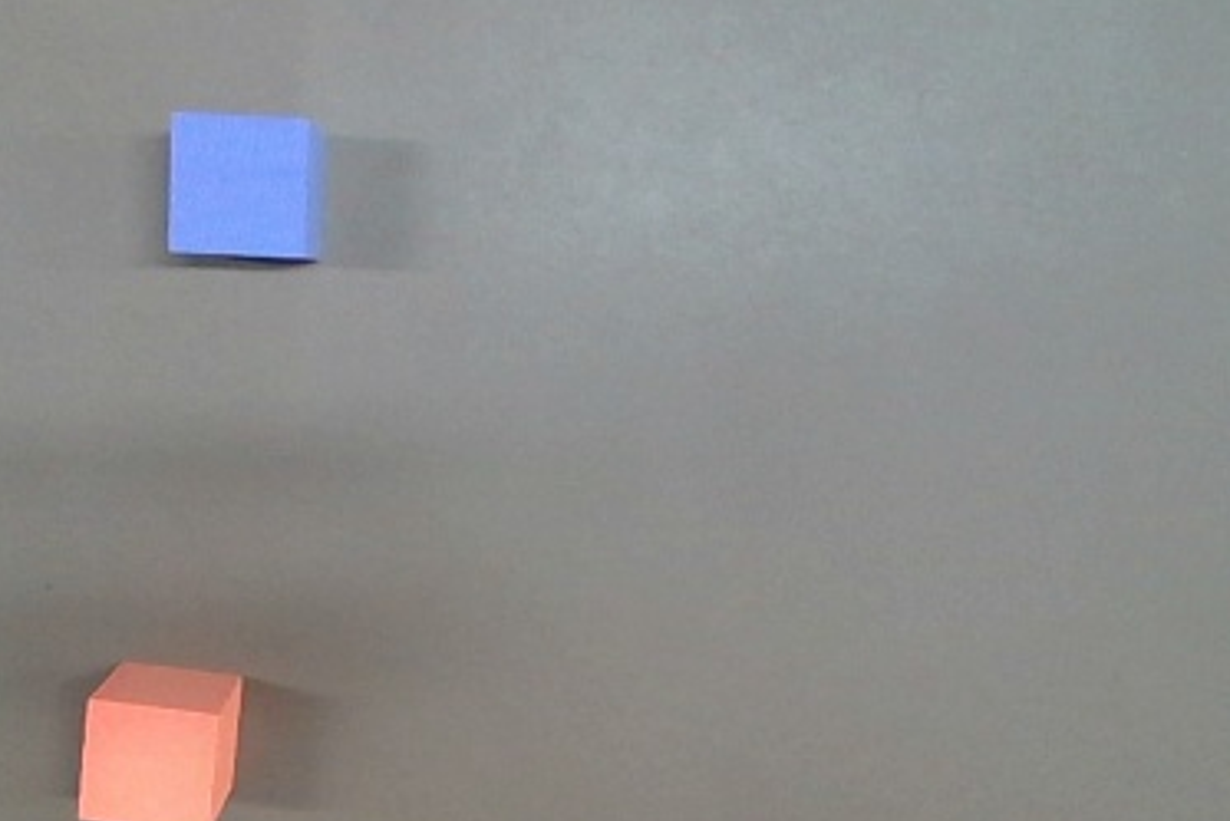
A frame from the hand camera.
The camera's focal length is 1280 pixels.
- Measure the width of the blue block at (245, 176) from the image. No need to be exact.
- 0.06 metres.
